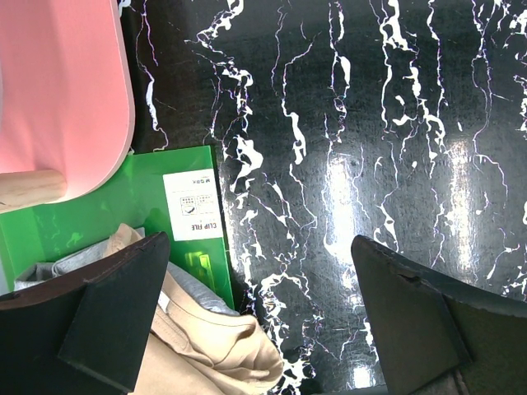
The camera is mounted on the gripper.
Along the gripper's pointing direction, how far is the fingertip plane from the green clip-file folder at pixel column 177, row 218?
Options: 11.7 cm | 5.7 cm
11.7 cm
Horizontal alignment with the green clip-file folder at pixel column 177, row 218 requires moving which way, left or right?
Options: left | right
left
